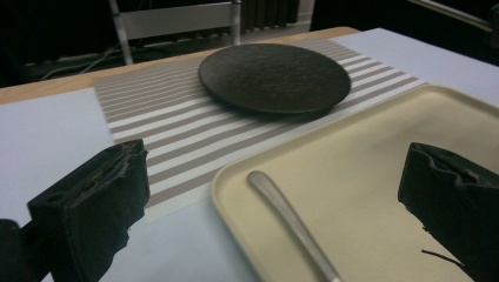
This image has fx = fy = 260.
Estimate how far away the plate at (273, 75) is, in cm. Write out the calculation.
Real span ≈ 20.3 cm
Edges: (199, 78), (348, 78)
Apparent span = 348 - 199 = 149 px
Distance = focal length × real span / apparent span = 260 × 20.3 / 149 = 35.4 cm
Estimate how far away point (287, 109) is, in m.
0.292
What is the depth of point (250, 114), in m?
0.313
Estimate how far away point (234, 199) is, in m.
0.213
